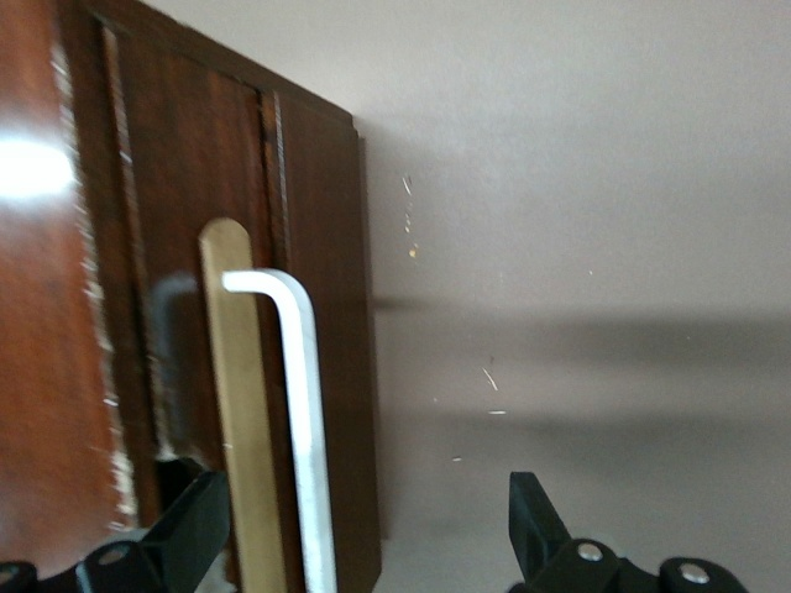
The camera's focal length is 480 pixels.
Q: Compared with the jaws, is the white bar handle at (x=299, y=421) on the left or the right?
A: left
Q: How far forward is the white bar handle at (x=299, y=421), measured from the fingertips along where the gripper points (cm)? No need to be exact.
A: 2
